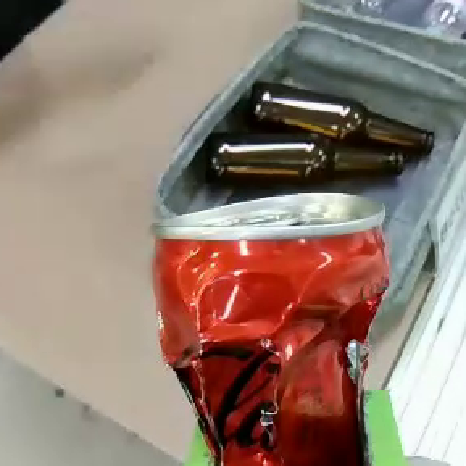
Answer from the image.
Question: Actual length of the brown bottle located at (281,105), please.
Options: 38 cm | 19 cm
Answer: 19 cm

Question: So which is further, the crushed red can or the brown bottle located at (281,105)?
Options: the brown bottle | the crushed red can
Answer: the brown bottle

